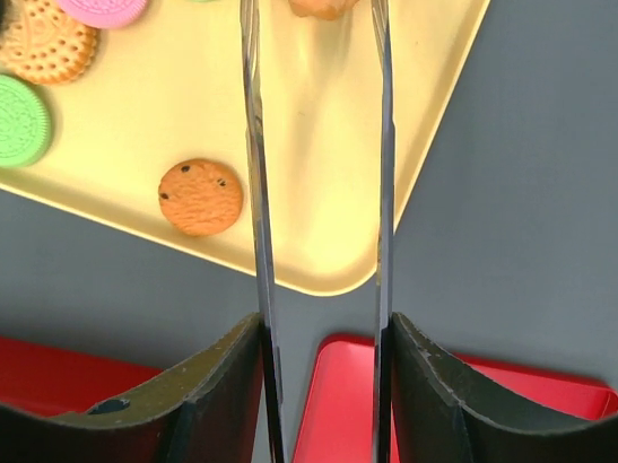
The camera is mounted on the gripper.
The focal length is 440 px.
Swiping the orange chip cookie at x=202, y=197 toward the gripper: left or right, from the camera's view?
Right.
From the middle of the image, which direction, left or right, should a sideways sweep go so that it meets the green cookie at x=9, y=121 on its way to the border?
Left.
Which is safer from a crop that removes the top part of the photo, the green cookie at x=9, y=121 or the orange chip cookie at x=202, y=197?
The orange chip cookie.
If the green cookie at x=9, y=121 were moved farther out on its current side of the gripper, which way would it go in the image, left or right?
Left.
